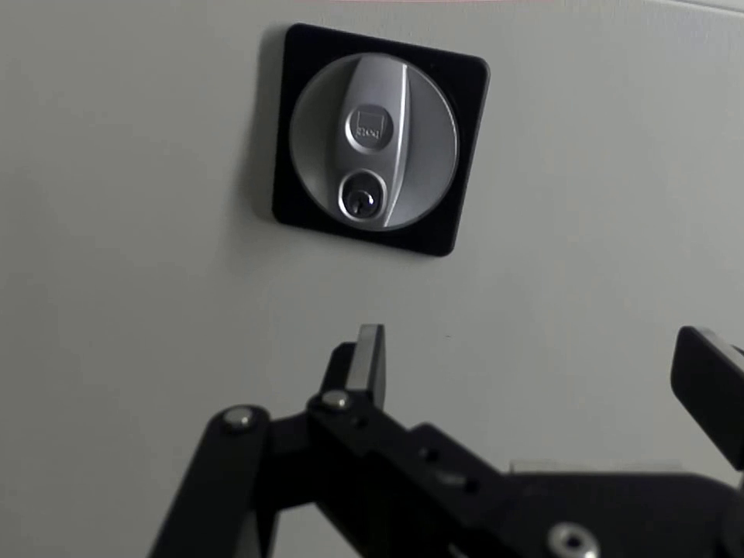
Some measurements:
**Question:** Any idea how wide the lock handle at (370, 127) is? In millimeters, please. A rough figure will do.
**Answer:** 32mm

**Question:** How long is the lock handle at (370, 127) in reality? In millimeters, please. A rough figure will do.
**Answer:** 74mm

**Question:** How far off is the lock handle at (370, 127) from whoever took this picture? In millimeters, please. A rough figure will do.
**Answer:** 228mm

